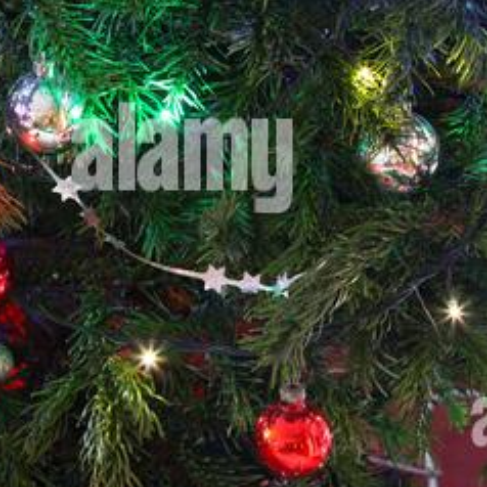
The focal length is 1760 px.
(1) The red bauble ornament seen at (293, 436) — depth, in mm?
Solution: Close to 1413 mm.
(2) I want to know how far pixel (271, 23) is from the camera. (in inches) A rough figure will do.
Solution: Its depth is about 52 in.
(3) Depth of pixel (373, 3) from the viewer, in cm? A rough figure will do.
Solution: Maybe 134 cm.
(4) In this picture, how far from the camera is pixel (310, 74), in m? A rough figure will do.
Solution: It's 1.35 m away.
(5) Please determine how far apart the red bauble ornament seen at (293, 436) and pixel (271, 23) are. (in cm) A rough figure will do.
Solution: I get 34 cm.
